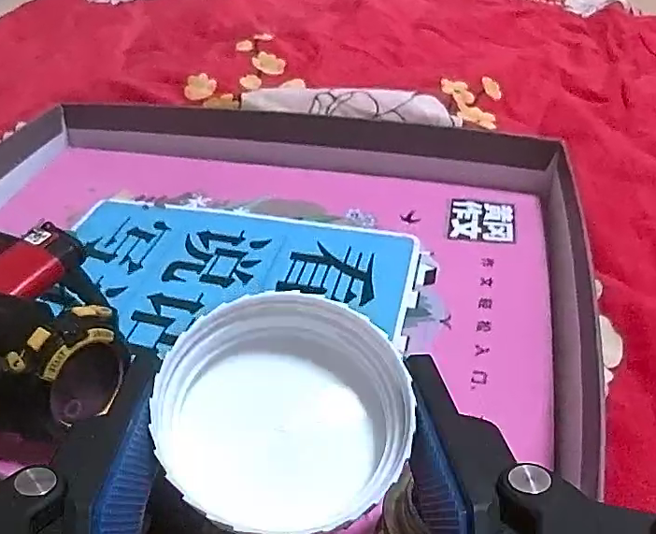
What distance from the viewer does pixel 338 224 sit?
26.7 cm

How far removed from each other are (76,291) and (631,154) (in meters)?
0.306

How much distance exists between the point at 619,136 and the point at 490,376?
0.218m

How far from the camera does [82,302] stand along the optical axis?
0.192m

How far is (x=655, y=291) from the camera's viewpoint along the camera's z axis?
22.7 cm

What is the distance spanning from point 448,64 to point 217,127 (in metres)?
0.195

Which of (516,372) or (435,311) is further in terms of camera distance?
(435,311)

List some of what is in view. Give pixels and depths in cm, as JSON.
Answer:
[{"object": "white screw cap", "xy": [286, 415], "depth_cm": 11.3}]

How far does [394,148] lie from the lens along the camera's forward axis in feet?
0.953

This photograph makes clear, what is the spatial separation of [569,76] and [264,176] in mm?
263

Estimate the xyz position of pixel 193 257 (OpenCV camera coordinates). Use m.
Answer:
(-0.059, -0.004, 0.250)

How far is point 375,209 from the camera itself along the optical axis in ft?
0.907

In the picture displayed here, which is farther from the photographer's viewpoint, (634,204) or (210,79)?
(210,79)

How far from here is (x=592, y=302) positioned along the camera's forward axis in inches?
7.01

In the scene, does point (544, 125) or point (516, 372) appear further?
point (544, 125)

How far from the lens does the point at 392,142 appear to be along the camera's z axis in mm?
289

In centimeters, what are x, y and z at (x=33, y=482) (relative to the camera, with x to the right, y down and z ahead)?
(-4.3, 3.3, 7.3)

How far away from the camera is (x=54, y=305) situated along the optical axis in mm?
187
